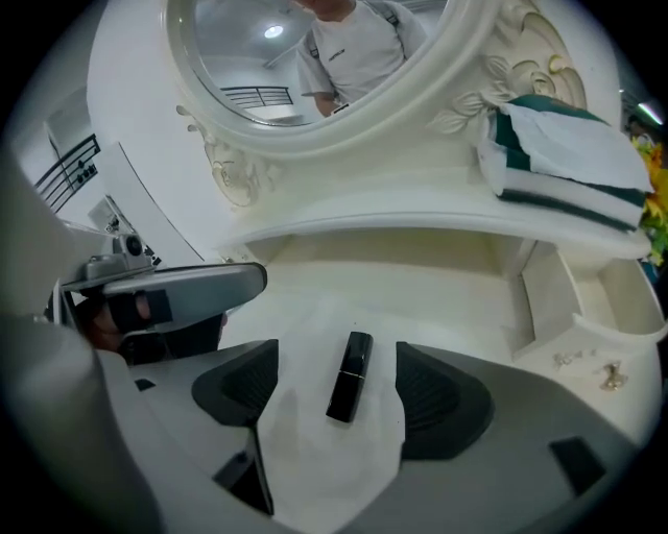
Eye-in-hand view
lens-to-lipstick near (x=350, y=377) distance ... 11.3 cm
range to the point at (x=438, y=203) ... 10.7 cm
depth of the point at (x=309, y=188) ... 25.4 cm
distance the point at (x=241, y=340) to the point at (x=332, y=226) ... 20.4 cm
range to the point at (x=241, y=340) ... 19.9 cm
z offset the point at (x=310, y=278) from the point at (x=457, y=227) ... 14.2 cm
